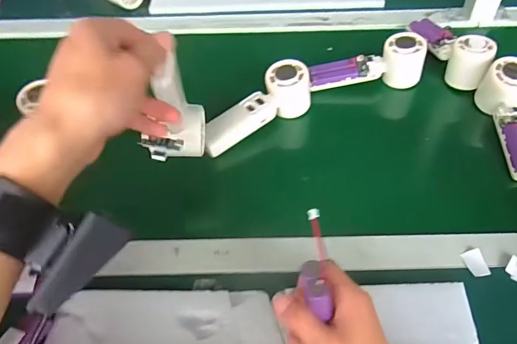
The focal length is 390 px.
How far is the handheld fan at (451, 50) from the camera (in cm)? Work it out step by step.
Edge pixels: (408, 26), (496, 53)
True size ~ 13.7 cm
Apparent size = sqrt((496 - 408)**2 + (53 - 26)**2) = 92 px
Depth = focal length * true size / apparent size = 390 * 13.7 / 92 = 58.1 cm
